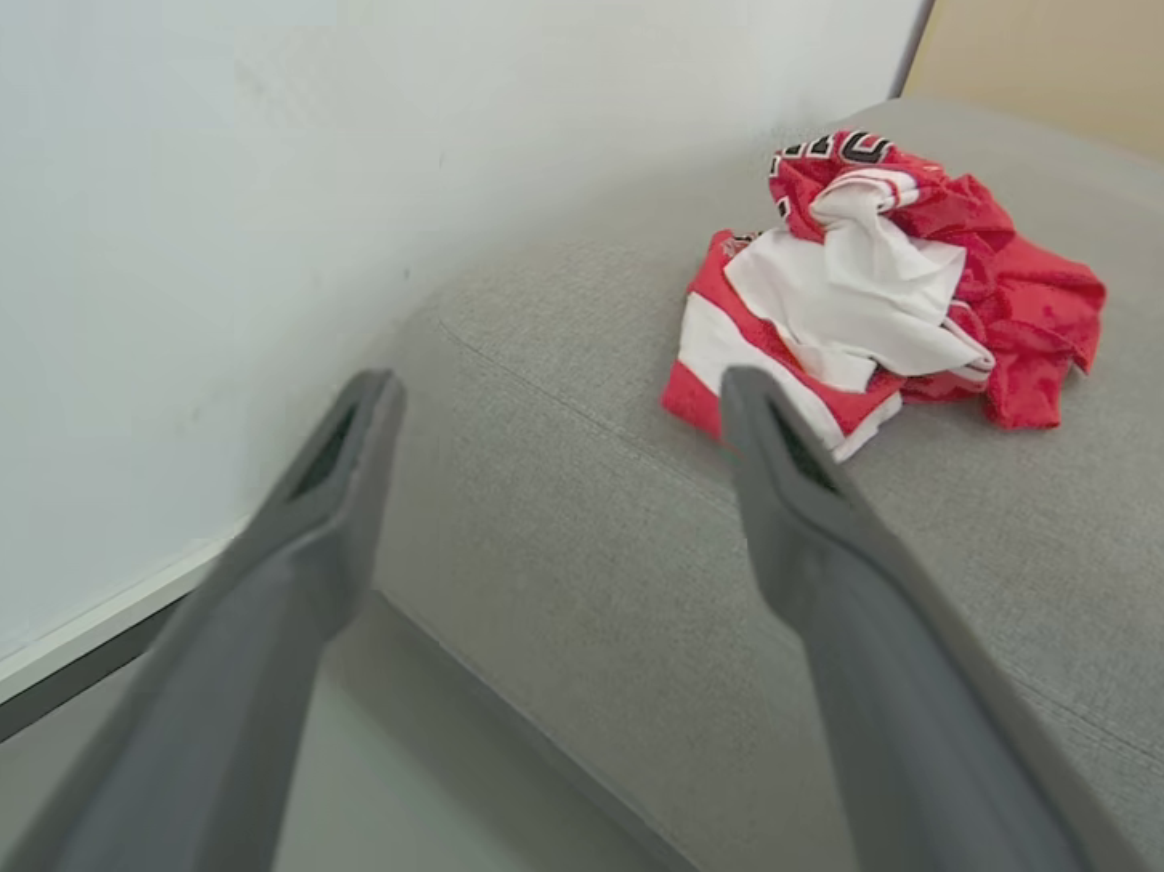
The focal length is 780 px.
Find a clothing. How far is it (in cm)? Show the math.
Position in the image: (887, 300)
Edges: (708, 248), (1058, 397)
Apparent size = √((1058 − 708)² + (397 − 248)²) = 380 px
Actual size ≈ 20.7 cm
Depth = focal length × actual size ÷ apparent size = 780 × 20.7 ÷ 380 = 42.5 cm
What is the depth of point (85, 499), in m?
0.534
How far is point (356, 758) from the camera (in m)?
0.582
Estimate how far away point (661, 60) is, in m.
0.852
